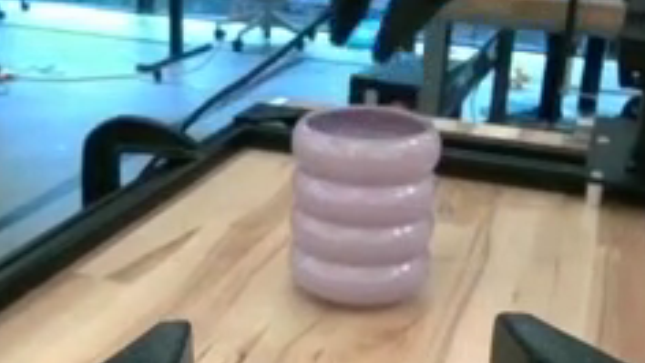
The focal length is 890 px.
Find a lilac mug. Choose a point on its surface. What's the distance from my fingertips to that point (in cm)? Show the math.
Where the fingertips would meet: at (340, 356), depth ~ 11.0 cm
Lilac mug: at (367, 151), depth ~ 51.0 cm
Forward = object depth - fingertip depth = 51.0 - 11.0 = 40.0 cm
Right of the fingertips ~ 5.3 cm
Down from the fingertips ~ -4.8 cm
Total distance = sqrt(forward**2 + right**2 + down**2) = sqrt(40.0**2 + 5.3**2 + (-4.8)**2) = 40.6 cm
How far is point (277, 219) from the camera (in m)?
0.664
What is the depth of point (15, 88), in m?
4.102
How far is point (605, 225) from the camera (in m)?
0.671
